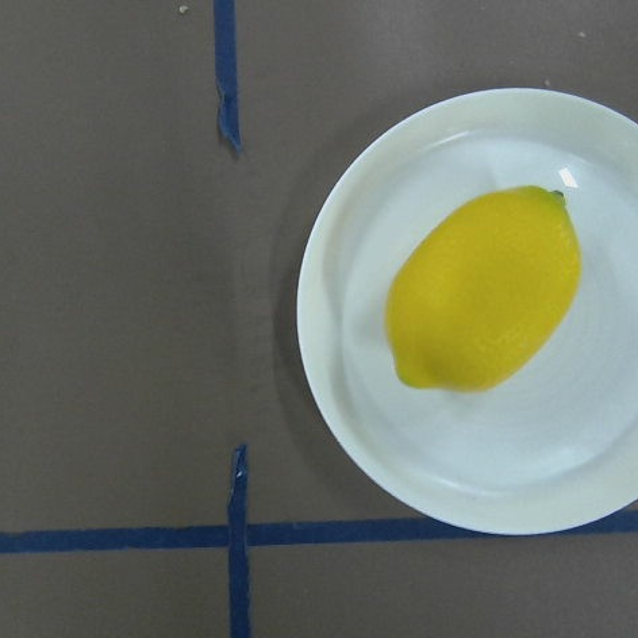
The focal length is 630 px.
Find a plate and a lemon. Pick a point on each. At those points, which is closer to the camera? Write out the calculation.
Plate: pixel (546, 452), depth: about 28.0 cm
Lemon: pixel (483, 292), depth: about 23.5 cm
Comparison: 23.5 < 28.0
Closer: lemon
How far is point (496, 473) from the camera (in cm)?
28.0
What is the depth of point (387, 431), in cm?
27.9
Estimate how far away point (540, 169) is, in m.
0.284
